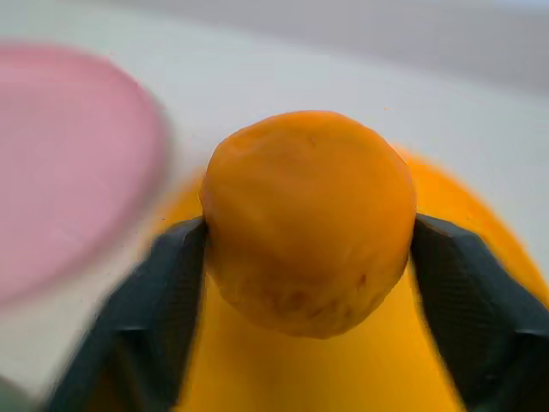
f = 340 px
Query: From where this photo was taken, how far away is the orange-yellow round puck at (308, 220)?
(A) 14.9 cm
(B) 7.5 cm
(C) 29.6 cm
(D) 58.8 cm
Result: B
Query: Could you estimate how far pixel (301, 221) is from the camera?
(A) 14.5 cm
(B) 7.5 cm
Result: B
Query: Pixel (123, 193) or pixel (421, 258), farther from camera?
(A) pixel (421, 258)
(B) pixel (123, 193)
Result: B
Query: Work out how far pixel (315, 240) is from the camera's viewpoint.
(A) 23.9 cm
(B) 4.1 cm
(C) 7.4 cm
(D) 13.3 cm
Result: C
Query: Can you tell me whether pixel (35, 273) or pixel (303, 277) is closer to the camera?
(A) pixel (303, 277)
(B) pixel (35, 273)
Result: A
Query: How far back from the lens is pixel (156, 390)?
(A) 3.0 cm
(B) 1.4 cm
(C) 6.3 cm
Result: C
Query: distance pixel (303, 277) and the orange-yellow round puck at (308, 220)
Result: 1.3 cm.
